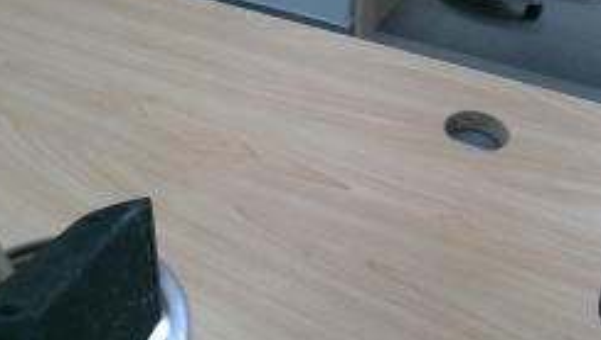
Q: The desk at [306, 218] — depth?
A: About 0.344 m
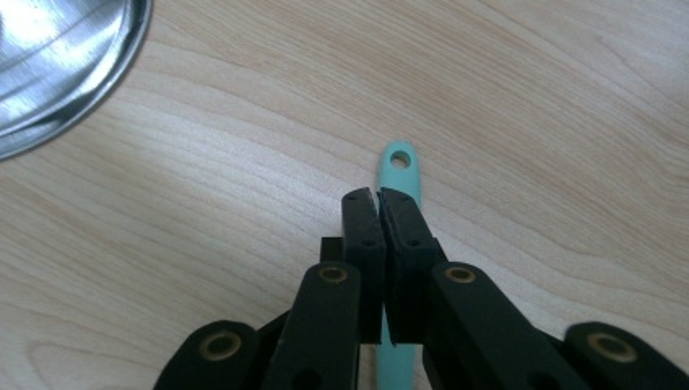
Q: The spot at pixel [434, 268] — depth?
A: About 0.072 m
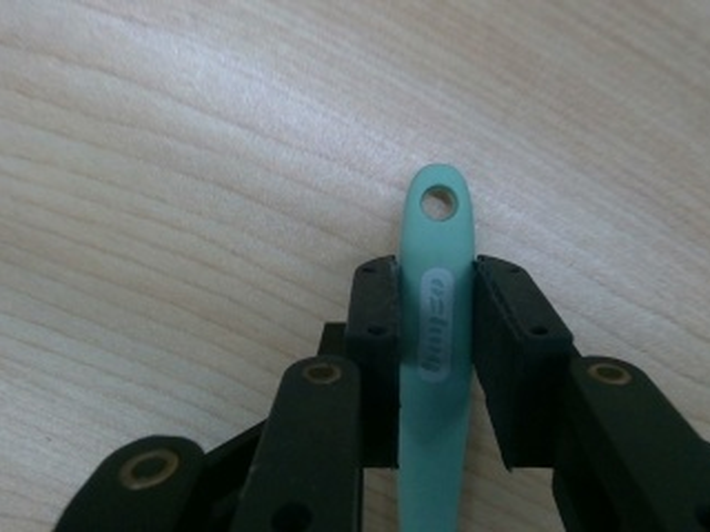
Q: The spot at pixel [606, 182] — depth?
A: About 0.111 m
